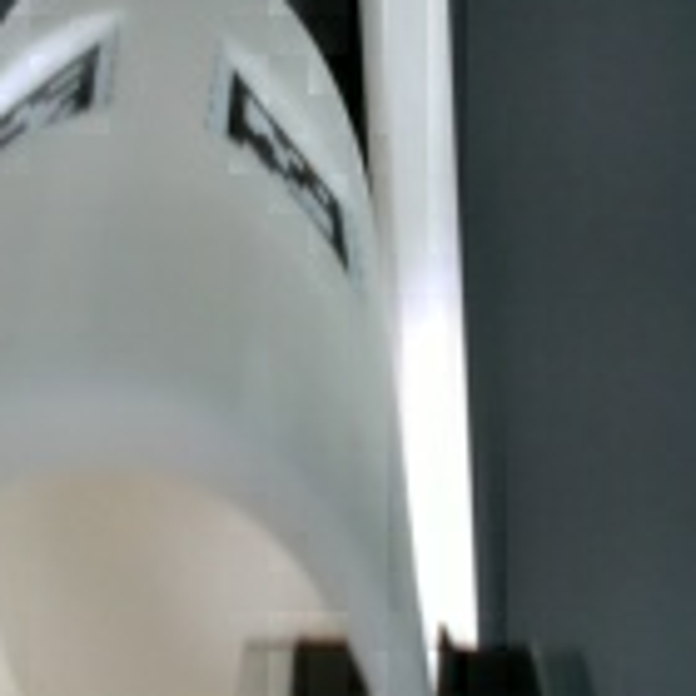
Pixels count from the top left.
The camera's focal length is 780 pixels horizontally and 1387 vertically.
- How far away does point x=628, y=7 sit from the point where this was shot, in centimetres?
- 27.7 centimetres
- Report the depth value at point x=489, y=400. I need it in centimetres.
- 27.9 centimetres
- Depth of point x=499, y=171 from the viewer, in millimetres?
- 273 millimetres
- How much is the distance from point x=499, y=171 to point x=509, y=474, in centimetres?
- 6.2 centimetres
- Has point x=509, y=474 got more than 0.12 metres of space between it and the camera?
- Yes
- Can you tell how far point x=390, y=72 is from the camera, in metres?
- 0.229 metres
